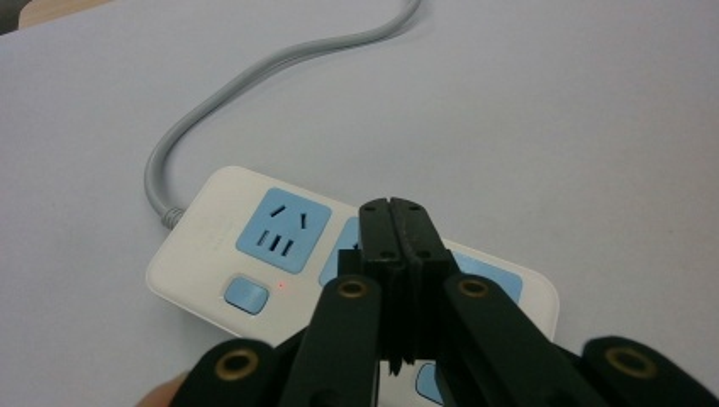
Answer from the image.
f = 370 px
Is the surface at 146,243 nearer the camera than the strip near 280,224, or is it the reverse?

the strip near 280,224

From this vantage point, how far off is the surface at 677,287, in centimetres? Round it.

17 cm

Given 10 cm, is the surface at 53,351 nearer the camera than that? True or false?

false

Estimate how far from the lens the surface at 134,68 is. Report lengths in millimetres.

273 mm

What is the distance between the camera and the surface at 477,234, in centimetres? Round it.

19 cm

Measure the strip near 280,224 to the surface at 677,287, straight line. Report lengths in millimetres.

185 mm

